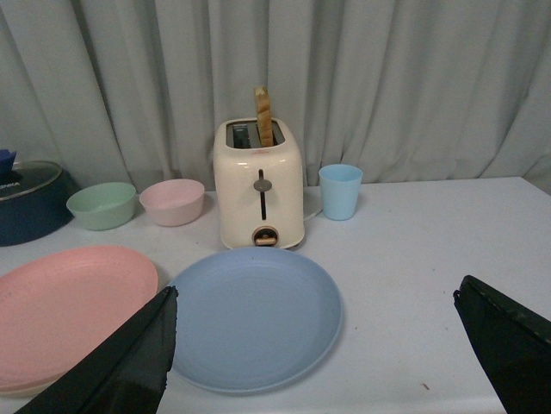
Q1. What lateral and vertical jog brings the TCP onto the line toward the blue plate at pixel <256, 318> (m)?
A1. Left by 0.034 m, down by 0.263 m.

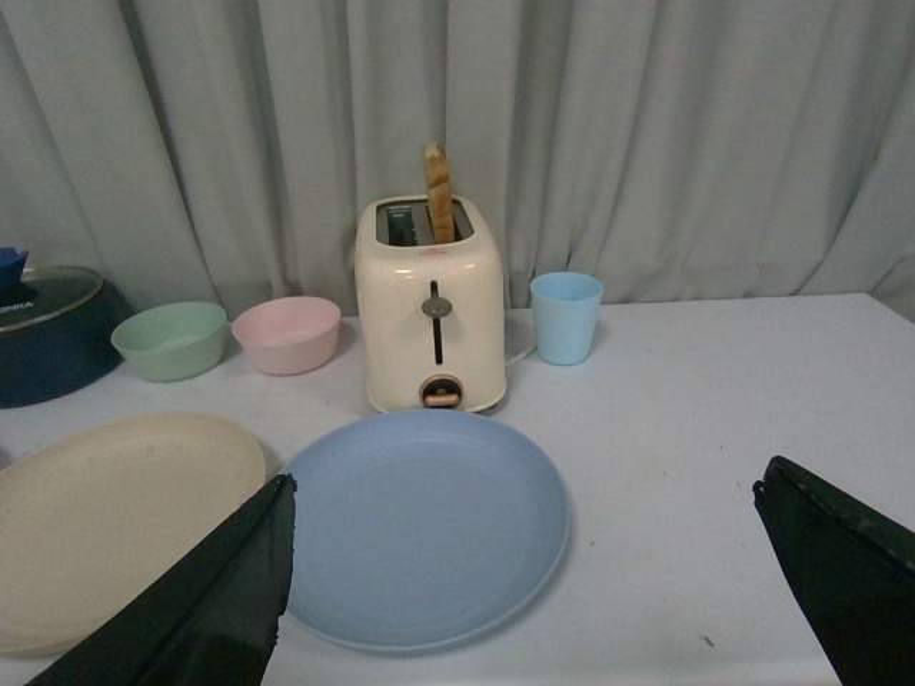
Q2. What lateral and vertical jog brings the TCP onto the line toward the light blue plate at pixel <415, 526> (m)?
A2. Left by 0.041 m, down by 0.262 m.

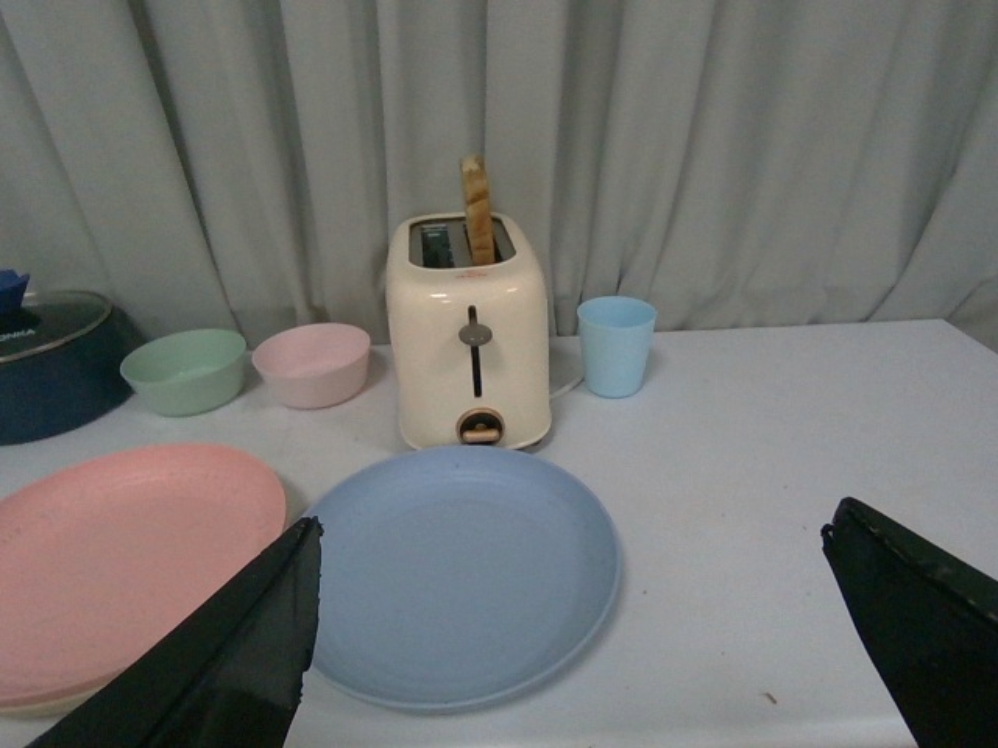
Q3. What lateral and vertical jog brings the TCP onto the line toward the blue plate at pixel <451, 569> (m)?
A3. Left by 0.043 m, down by 0.264 m.

